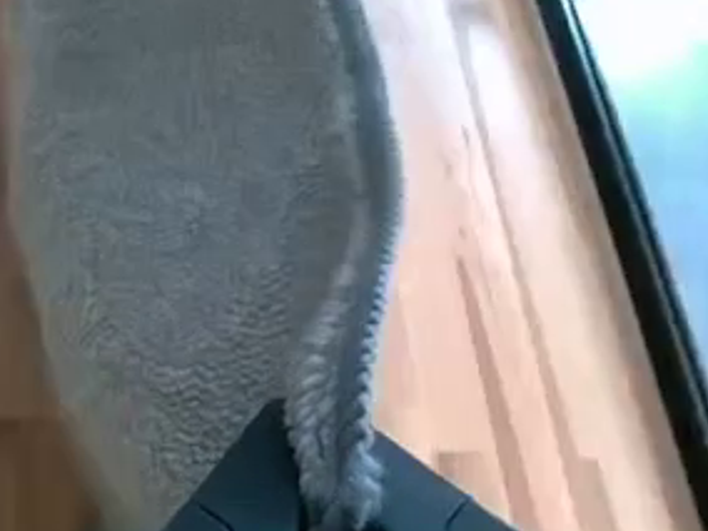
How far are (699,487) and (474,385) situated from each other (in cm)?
16.6

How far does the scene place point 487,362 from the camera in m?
0.454

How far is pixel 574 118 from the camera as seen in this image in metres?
0.609

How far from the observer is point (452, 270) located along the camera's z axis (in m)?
0.471

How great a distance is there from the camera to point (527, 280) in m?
0.502

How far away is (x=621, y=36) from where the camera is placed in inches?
97.40

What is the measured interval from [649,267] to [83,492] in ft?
1.318

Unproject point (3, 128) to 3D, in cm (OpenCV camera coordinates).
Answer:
(-15.8, -6.3, 34.8)

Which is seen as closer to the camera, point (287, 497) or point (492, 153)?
point (287, 497)

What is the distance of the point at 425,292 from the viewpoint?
0.450m

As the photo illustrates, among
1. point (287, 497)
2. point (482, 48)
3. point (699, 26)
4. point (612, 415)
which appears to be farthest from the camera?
point (699, 26)

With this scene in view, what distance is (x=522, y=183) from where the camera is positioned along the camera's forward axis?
541 millimetres

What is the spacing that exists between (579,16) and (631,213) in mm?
170

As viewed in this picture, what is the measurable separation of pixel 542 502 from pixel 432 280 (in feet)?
0.424

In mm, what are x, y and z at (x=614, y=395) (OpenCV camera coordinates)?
(151, 77, 500)

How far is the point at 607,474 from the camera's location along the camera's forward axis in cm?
46.6

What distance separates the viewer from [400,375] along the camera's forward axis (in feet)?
1.364

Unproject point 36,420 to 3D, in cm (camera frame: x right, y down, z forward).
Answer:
(-12.5, 6.1, 30.2)

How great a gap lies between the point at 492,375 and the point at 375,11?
0.246 metres

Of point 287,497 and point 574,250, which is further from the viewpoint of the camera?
point 574,250

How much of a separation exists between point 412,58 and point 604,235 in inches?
6.82

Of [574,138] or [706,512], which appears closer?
[706,512]

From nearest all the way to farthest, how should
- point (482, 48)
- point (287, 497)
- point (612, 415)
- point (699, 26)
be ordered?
point (287, 497) → point (612, 415) → point (482, 48) → point (699, 26)
